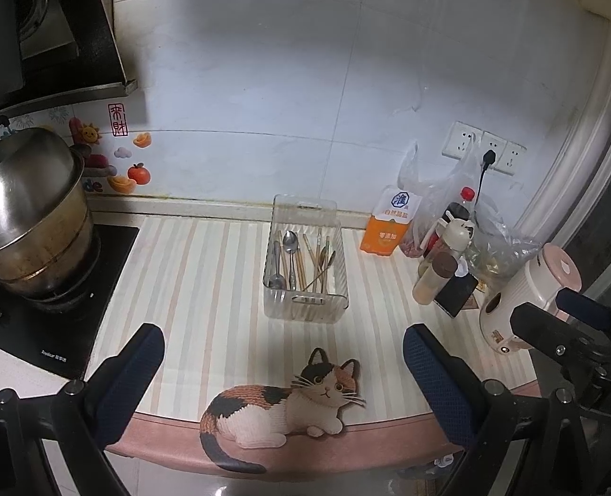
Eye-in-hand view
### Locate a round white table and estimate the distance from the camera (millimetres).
I can't spot any round white table.

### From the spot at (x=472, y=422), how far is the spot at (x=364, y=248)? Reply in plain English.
Around 628 mm.

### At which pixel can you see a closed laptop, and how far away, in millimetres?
There isn't a closed laptop in this view.

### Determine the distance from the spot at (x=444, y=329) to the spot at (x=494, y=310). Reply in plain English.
~130 mm

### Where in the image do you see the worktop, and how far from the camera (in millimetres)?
(x=195, y=278), 558 mm

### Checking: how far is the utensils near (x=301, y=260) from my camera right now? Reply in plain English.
Maybe 636 mm.

